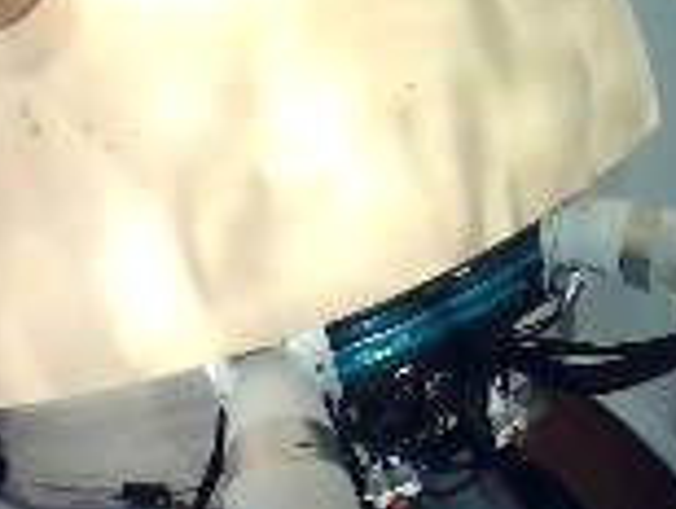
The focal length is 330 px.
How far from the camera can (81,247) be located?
0.234 meters

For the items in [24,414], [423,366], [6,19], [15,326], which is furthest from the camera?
[24,414]

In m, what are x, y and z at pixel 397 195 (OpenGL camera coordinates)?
(0.057, 0.054, -0.321)

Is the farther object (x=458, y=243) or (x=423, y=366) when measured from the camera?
(x=423, y=366)

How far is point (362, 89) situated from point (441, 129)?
0.089 m

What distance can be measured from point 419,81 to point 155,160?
25.5 centimetres

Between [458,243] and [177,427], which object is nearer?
[458,243]

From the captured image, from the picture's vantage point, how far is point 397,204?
0.323 metres

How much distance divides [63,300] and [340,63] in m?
0.348

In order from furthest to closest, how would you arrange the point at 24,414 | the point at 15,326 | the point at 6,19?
the point at 24,414 > the point at 15,326 > the point at 6,19

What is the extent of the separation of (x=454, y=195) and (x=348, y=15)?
0.646 feet

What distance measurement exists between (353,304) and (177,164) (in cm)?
21.3

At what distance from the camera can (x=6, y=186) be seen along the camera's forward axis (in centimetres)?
19.0

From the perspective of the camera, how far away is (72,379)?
26.7 centimetres

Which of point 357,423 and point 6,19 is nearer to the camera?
point 6,19

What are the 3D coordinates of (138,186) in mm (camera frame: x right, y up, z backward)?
(-166, 57, -238)

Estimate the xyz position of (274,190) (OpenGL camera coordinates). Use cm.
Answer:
(-5.3, 5.5, -28.1)

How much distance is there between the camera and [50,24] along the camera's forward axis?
0.543 ft

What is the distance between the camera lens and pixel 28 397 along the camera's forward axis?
0.255m

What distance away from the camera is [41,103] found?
18.4 cm

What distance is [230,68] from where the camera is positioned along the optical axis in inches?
9.40

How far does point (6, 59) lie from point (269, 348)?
1.337 ft

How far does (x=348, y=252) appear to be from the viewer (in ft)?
1.051
